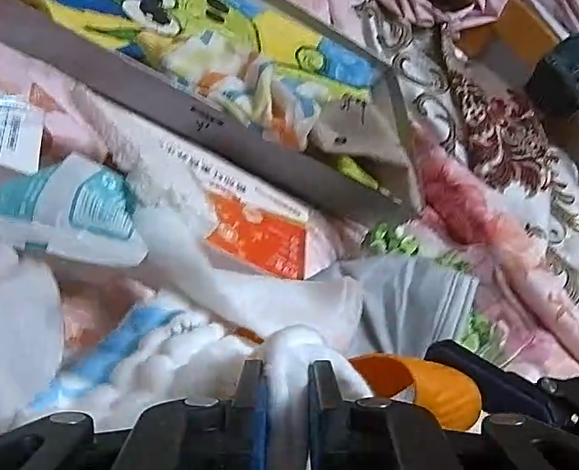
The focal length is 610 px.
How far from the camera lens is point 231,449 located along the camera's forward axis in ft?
0.325

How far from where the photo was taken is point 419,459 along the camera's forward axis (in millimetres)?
83

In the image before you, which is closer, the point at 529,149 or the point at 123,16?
the point at 123,16

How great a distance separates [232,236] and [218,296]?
78mm

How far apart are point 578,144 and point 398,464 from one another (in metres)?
0.658

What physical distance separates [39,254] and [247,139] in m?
0.213

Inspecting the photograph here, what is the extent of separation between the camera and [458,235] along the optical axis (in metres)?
0.518

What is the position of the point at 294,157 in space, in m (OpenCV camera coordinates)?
(0.003, -0.050, 0.401)

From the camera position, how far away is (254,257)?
31.3 centimetres

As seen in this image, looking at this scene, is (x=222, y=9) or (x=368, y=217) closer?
(x=368, y=217)

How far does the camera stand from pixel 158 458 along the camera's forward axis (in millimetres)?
81

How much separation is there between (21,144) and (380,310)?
19.4 cm

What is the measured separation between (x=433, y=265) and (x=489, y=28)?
0.540 metres

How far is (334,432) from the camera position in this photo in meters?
0.107

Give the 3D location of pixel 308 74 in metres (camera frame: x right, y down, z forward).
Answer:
(0.018, -0.152, 0.568)

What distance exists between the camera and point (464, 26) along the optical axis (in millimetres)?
735

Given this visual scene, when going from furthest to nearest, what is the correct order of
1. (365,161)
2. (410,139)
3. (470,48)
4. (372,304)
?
(470,48)
(410,139)
(365,161)
(372,304)

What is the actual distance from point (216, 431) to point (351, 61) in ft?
1.816

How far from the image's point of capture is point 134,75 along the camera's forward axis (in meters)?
0.367

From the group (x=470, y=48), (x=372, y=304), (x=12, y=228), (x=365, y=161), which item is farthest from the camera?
(x=470, y=48)

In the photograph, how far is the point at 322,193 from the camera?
0.420m

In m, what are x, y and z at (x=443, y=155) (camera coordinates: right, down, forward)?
(0.140, -0.072, 0.545)

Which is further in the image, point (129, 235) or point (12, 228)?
point (129, 235)
